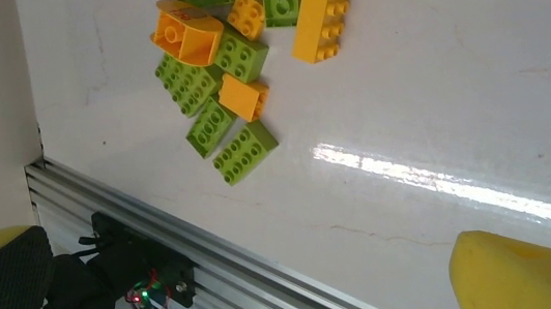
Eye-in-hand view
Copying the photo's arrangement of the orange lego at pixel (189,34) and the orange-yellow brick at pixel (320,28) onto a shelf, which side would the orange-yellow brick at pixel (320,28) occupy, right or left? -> Right
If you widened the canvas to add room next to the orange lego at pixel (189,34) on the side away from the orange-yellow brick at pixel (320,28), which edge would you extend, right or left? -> Left
